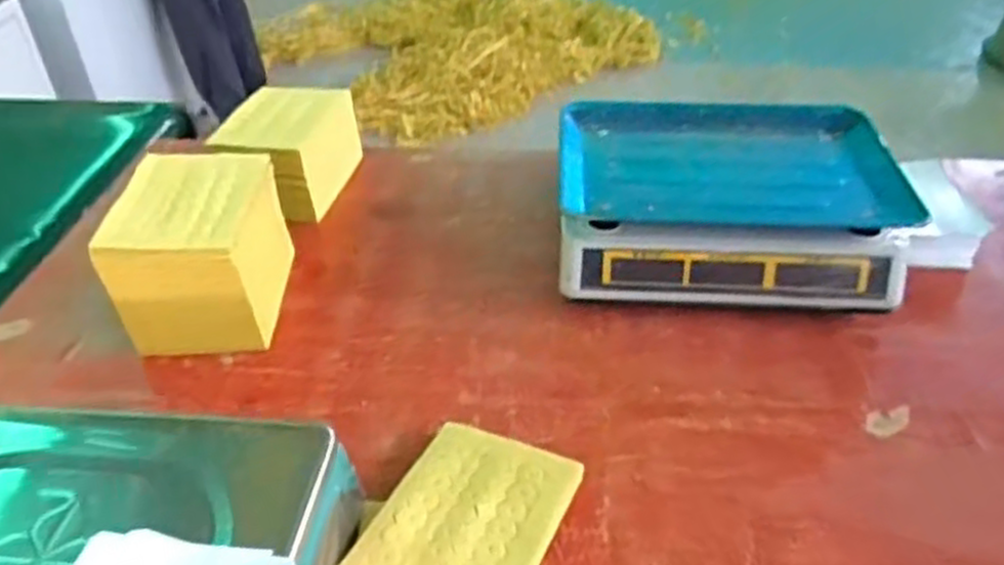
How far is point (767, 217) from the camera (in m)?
0.770
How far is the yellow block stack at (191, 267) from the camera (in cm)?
76.9
